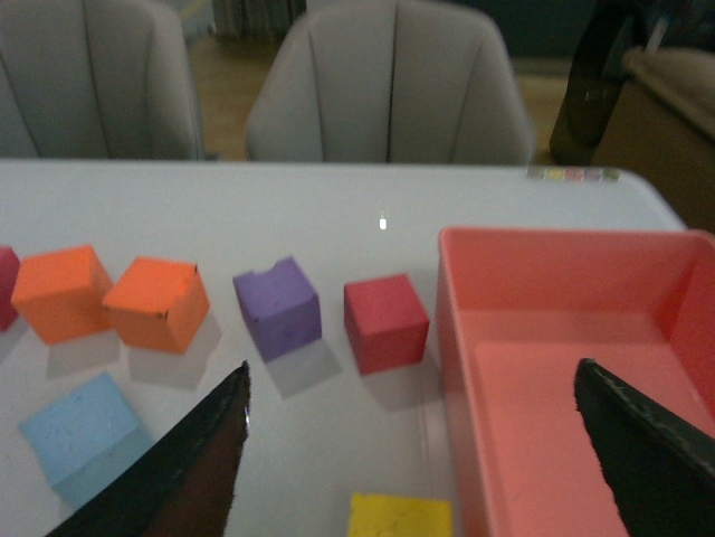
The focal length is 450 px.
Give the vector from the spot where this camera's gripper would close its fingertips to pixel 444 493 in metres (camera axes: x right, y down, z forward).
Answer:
(0.055, 0.138, 0.223)

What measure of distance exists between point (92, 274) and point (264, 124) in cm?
36.3

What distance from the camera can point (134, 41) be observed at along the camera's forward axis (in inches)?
28.60

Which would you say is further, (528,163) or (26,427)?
(528,163)

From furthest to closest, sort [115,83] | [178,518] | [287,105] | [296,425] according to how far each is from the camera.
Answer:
1. [115,83]
2. [287,105]
3. [296,425]
4. [178,518]

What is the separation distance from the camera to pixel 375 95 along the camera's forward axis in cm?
77.2

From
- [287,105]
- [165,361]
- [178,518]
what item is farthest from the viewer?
[287,105]

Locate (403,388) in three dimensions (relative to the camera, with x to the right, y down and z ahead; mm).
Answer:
(40, 100, 389)

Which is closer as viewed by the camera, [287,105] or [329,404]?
[329,404]

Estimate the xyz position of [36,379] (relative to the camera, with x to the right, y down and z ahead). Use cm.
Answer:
(-28.5, 9.4, 39.0)

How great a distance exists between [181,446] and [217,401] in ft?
0.042

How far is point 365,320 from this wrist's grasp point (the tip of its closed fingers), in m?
0.260

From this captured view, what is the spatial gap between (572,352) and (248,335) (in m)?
0.306

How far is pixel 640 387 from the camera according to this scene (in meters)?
0.388

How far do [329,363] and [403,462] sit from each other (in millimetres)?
111

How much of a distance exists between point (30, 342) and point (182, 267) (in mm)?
167

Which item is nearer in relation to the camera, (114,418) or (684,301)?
(114,418)

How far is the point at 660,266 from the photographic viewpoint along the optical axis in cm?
40.4

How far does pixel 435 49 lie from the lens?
729mm

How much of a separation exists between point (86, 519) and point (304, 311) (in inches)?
12.78

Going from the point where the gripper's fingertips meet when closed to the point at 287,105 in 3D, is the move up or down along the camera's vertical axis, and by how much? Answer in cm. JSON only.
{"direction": "up", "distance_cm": 28.7}

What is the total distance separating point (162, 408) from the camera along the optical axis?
14.67 inches

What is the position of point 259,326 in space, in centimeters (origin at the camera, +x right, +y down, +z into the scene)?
(-8.1, 4.3, 36.7)

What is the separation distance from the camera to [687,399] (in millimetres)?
378

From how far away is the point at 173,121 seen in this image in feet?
2.374

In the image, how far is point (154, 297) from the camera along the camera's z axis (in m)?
0.378

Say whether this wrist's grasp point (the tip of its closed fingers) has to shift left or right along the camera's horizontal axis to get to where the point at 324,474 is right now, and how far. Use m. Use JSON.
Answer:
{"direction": "left", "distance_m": 0.033}
